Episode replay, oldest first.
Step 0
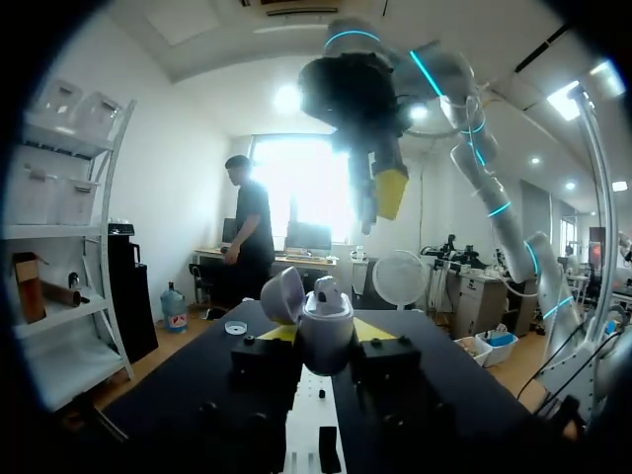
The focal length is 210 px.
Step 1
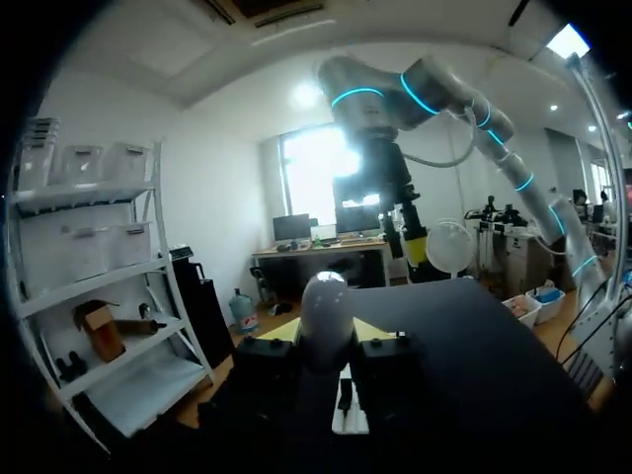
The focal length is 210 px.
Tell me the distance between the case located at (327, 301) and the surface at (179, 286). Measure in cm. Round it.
164
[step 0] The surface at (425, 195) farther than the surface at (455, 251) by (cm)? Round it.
107
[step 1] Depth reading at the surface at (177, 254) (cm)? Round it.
136
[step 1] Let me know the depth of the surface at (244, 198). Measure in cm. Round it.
256
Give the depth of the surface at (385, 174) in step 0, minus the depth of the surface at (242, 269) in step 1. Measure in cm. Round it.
-223
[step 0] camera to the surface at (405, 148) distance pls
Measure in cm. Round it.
280
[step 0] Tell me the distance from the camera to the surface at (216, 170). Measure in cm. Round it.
243
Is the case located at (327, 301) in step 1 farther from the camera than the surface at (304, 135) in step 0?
No
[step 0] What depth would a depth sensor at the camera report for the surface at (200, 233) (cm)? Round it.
228
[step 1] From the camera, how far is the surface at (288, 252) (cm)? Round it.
236
